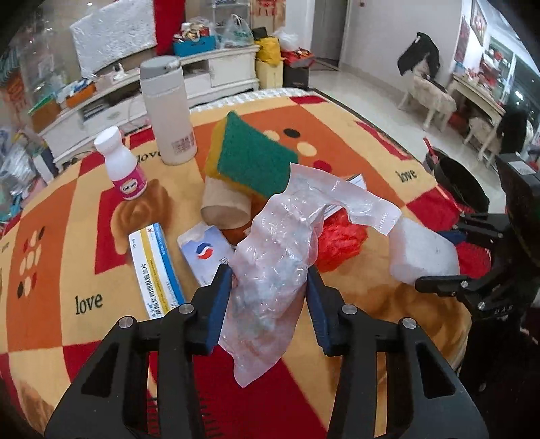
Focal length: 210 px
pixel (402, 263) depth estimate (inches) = 5
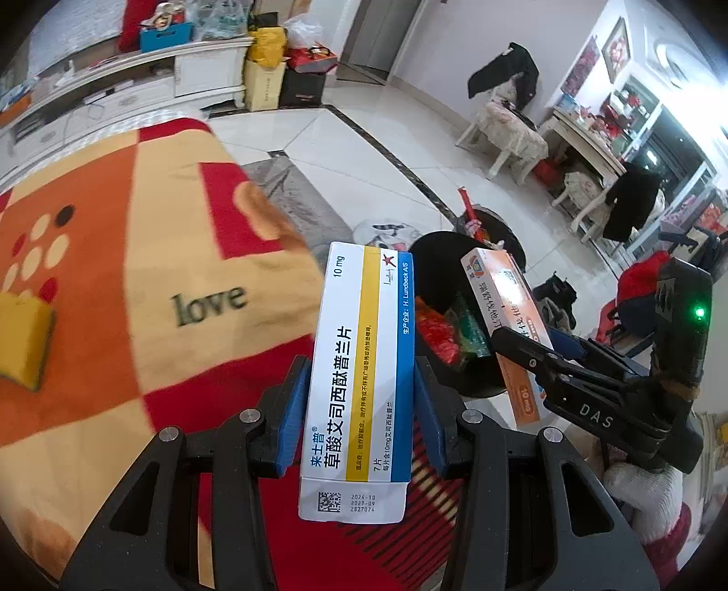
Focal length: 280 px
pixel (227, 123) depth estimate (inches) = 46
